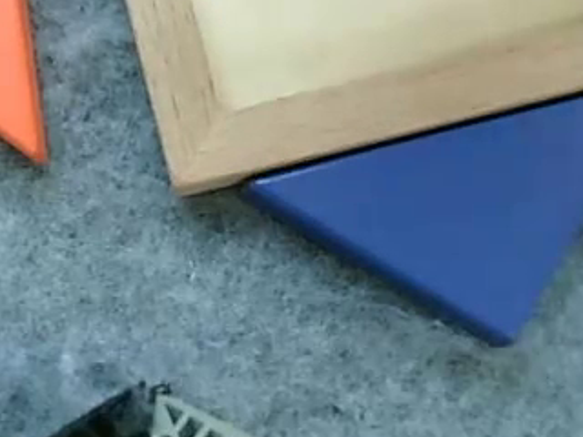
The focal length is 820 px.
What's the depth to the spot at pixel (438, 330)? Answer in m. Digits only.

0.134

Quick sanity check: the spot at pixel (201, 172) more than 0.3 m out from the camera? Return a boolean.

False

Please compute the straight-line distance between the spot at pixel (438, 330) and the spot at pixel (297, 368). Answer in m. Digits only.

0.023

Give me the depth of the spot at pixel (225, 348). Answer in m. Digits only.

0.131

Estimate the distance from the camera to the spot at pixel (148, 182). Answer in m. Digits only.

0.133

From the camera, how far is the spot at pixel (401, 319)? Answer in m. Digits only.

0.134

